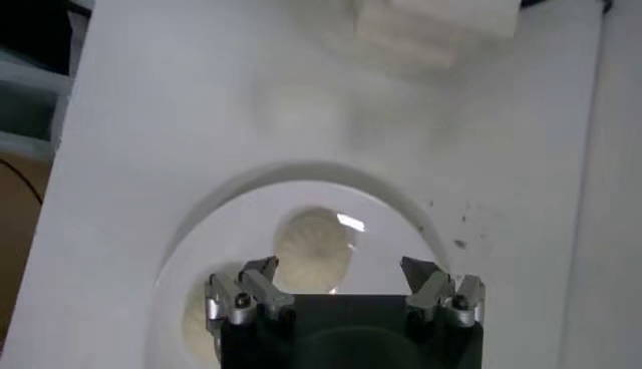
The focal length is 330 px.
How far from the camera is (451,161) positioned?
1.267 feet

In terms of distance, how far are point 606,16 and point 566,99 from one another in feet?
0.42

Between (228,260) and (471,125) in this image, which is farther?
(471,125)

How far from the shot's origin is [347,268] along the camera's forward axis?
35.7 centimetres

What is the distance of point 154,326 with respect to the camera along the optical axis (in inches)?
12.45

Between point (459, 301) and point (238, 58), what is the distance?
0.32 metres

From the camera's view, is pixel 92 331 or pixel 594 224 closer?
pixel 92 331

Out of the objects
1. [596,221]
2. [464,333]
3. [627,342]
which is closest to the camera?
[464,333]

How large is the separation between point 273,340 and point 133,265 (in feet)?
0.88

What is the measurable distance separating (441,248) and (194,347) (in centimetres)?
28.7

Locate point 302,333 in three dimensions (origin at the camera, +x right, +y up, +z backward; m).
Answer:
(-0.009, -0.062, -0.139)

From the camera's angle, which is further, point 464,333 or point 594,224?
point 594,224

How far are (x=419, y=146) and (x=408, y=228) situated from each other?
0.326 feet

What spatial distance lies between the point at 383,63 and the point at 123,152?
300mm

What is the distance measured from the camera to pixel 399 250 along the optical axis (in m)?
0.35

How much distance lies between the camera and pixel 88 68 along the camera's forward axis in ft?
1.11

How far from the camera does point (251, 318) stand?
0.465 ft

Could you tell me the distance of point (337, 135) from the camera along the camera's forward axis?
14.54 inches

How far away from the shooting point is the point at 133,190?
13.31 inches

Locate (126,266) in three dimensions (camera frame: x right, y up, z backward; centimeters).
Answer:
(-20.2, -8.2, -33.3)

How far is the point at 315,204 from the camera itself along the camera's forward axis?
344 millimetres

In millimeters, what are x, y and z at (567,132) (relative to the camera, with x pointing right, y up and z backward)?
(304, 66, -407)

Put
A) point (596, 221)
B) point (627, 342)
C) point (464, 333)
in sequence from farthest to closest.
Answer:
point (596, 221), point (627, 342), point (464, 333)
